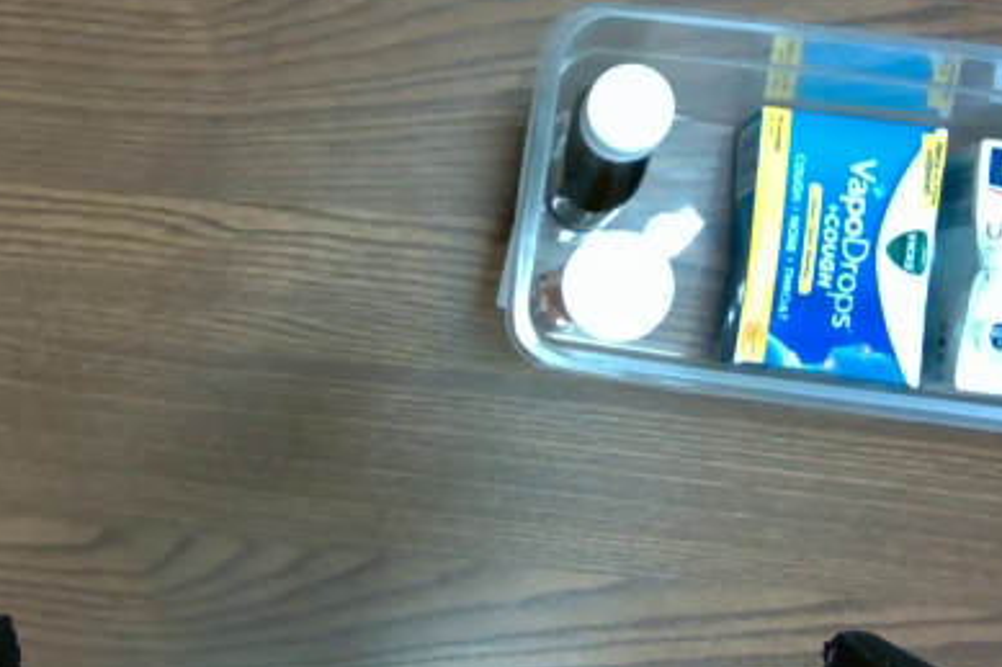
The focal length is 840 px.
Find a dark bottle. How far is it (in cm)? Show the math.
Pixel: (622, 122)
Edge pixels: (571, 126), (644, 164)
Apparent span = √((644 - 571)² + (164 - 126)²) = 82 px
Actual span ≈ 2.9 cm
Distance = focal length × actual span / apparent span = 840 × 2.9 / 82 = 29.7 cm
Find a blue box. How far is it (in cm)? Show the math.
Pixel: (838, 184)
Edge pixels: (737, 234), (932, 257)
Apparent span = √((932 - 737)² + (257 - 234)²) = 196 px
Actual span ≈ 8.3 cm
Distance = focal length × actual span / apparent span = 840 × 8.3 / 196 = 35.6 cm
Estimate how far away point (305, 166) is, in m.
0.400
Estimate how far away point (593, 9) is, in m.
0.296
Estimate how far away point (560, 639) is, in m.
0.404
